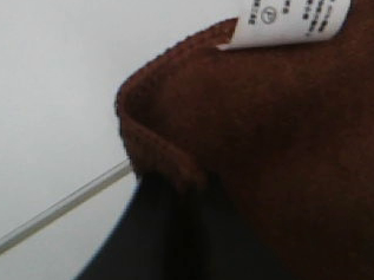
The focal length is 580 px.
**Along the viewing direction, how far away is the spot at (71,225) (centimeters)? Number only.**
20.7

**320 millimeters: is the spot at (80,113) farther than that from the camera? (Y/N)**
N.

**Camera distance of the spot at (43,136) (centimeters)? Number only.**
22.7

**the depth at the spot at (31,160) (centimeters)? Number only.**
22.3

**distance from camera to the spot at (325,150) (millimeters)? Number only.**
200

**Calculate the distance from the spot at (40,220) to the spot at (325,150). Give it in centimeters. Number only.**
10.2

